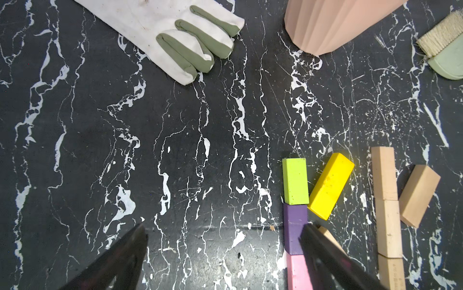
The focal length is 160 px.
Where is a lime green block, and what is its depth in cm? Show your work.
Location: (295, 169)
Edge pixels: (283, 182), (307, 180)
Apparent size = sqrt((307 - 283)^2 + (182 - 180)^2) = 24 px
Physical size ≈ 3.3 cm
Distance from the camera = focal length * physical size / apparent size = 160 * 3.3 / 24 = 22.0 cm
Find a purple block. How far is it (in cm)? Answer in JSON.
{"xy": [295, 213], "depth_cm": 22.5}
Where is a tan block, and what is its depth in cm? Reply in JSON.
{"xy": [383, 160], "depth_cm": 24.9}
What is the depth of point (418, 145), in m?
0.275
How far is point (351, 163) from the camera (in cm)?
24.3
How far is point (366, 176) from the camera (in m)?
0.259
